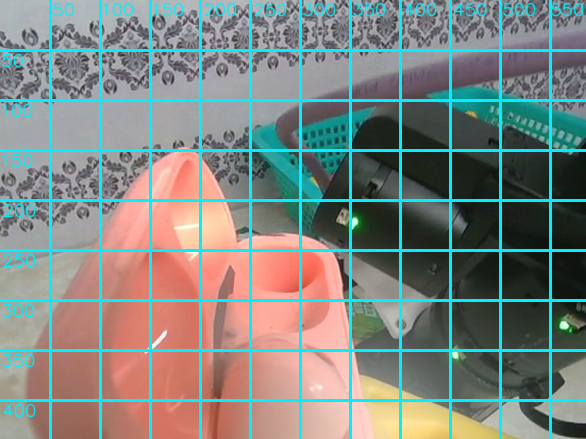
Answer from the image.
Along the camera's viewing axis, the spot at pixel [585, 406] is 34.5 centimetres out.
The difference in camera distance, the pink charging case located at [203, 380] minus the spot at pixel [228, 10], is -43.1 centimetres.
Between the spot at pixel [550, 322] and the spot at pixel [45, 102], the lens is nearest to the spot at pixel [550, 322].
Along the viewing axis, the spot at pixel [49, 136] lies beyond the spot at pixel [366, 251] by 28.6 centimetres.
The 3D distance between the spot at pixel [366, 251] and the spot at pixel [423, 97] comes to 6.6 centimetres.
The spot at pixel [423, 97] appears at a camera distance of 19.2 centimetres.
